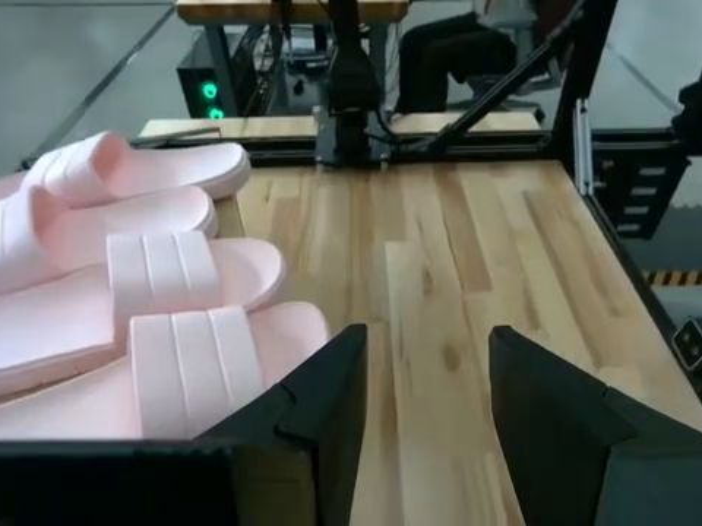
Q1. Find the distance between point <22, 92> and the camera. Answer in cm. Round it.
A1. around 319 cm

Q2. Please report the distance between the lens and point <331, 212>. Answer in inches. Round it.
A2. around 29 in

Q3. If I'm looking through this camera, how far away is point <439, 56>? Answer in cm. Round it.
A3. around 200 cm

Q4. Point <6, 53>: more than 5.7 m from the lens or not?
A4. nope

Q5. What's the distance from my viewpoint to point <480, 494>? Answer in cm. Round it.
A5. around 42 cm

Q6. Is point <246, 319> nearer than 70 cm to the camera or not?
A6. yep

